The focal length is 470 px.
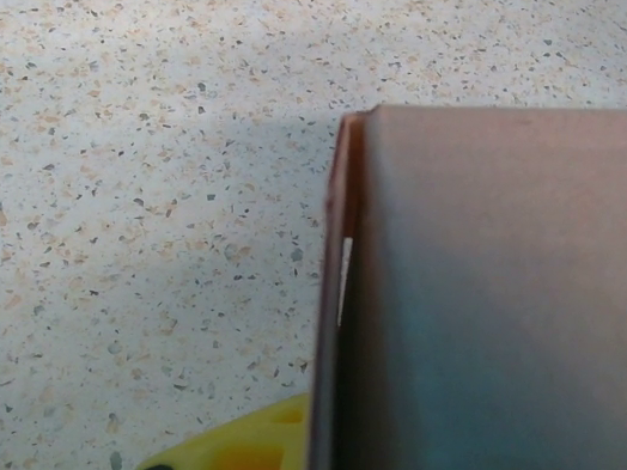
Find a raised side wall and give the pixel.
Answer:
(521, 321)

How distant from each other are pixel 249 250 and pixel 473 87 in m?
0.128

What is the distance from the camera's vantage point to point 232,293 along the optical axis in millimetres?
161

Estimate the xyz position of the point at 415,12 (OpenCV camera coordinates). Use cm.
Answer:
(5.0, -10.9, 22.8)

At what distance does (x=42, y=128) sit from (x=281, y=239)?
0.333ft

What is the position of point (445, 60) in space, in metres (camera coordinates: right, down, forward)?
(0.062, -0.081, 0.217)

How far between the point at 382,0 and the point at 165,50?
0.107 m

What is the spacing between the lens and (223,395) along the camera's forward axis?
5.77 inches

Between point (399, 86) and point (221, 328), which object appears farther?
point (399, 86)

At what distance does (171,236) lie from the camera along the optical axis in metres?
0.167

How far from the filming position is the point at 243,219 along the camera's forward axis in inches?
6.80

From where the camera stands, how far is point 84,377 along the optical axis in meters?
0.145

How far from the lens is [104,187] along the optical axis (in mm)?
173

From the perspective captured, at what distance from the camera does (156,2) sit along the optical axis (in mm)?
214

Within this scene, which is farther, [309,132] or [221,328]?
[309,132]

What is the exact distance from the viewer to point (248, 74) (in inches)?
7.92

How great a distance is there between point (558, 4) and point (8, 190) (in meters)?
0.271

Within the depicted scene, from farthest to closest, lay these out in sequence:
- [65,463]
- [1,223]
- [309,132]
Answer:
1. [309,132]
2. [1,223]
3. [65,463]
